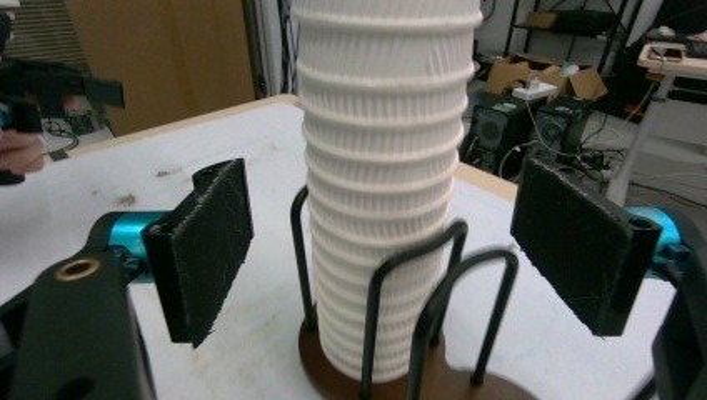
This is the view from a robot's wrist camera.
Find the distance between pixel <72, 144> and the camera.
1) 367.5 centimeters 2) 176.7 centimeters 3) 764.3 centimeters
2)
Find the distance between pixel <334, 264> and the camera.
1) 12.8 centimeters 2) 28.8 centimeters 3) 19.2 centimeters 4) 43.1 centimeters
3)
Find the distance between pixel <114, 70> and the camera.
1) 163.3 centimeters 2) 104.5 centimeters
1)
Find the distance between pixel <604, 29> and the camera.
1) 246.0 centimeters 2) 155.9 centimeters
1)
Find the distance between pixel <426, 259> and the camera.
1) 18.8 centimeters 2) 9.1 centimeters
1)
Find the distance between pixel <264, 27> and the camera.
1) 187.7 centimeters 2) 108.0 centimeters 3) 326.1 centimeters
1)
